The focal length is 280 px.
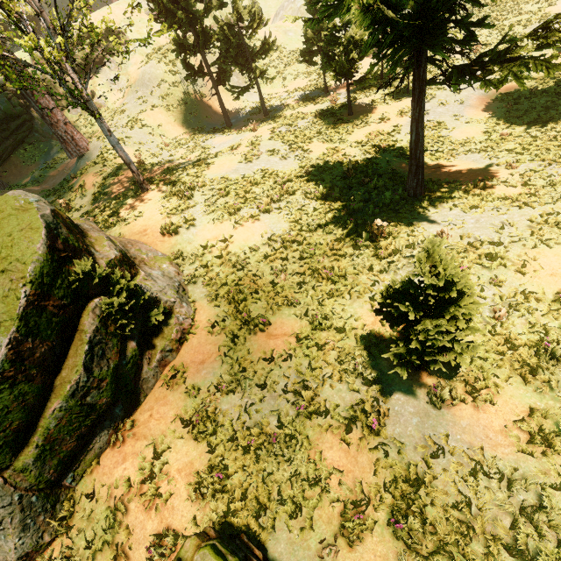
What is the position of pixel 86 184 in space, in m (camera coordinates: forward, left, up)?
(18.16, 12.57, 6.21)

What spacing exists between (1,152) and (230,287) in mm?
31965

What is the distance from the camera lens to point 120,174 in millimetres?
16922

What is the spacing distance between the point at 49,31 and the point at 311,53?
1655cm

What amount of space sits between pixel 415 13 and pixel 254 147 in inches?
422

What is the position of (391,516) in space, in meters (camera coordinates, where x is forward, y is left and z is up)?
(5.05, -2.00, -4.26)

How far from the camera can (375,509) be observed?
5160mm

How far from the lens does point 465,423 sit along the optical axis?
5.66 m

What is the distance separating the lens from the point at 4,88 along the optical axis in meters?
26.3

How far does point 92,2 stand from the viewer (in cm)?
1111

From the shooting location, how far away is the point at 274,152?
15359 mm

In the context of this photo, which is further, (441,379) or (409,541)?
(441,379)

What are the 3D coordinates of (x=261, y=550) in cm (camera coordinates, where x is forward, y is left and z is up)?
(512, 34, -493)

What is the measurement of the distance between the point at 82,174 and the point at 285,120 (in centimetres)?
1408

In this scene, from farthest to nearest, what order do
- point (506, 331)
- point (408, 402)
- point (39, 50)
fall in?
1. point (39, 50)
2. point (506, 331)
3. point (408, 402)

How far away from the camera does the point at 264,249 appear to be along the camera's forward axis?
10938 mm

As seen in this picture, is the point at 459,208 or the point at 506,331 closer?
the point at 506,331

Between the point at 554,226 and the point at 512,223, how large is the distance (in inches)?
37.7

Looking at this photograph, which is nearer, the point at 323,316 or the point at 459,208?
the point at 323,316

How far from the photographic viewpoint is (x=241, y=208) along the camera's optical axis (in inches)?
480

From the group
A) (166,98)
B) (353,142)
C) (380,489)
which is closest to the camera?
(380,489)

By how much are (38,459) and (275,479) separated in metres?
5.01

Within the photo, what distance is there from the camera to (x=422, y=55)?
27.4 ft
